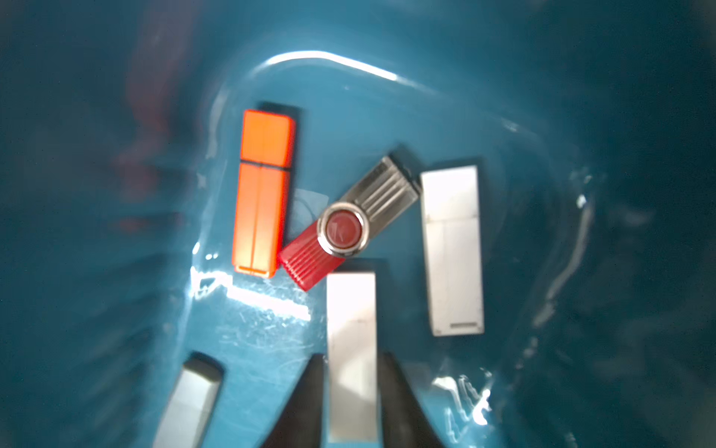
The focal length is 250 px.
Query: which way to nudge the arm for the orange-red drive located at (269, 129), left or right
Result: Left
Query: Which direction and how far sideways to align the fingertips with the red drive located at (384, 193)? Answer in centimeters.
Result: 1.0 centimetres right
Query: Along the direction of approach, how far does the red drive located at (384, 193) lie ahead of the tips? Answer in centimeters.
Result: 1.7 centimetres
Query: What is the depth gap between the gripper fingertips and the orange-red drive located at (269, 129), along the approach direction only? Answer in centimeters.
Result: 2.6 centimetres
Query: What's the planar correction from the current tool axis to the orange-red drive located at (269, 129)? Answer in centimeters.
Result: 2.9 centimetres left and 7.6 centimetres up
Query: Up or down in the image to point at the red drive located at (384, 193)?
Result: Up
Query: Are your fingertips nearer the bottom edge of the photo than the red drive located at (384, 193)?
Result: Yes
